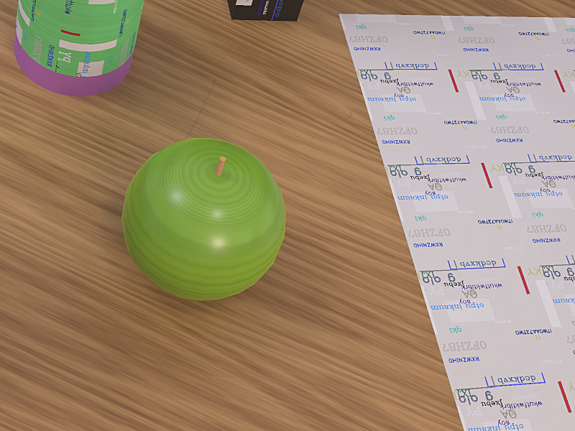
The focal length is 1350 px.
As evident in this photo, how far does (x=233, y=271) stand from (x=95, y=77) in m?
0.146

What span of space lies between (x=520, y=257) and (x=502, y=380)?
0.075 m

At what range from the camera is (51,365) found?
584 mm

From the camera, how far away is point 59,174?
646 mm

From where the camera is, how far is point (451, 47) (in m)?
0.761

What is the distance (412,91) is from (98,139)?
0.178 m

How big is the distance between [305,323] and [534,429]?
0.116 meters

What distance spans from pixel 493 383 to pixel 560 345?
0.045 m

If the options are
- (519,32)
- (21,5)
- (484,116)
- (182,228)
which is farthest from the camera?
(519,32)

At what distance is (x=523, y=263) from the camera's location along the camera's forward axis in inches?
26.73

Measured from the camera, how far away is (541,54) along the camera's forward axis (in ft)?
2.540

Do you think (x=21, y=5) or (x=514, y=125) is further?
(x=514, y=125)

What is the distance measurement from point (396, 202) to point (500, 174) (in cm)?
6.6

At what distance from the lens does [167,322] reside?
0.610 meters

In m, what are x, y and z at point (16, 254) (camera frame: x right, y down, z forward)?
(-0.123, 0.018, 0.613)

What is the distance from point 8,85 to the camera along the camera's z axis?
26.40 inches

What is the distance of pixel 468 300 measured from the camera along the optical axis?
65.7cm

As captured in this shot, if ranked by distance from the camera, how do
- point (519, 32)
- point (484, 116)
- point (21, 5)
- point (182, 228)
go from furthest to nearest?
point (519, 32), point (484, 116), point (21, 5), point (182, 228)

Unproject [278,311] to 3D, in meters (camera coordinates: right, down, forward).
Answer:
(-0.004, 0.045, 0.628)

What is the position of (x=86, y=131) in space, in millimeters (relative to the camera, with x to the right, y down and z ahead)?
(-99, -41, 665)

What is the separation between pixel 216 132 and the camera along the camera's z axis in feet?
2.243
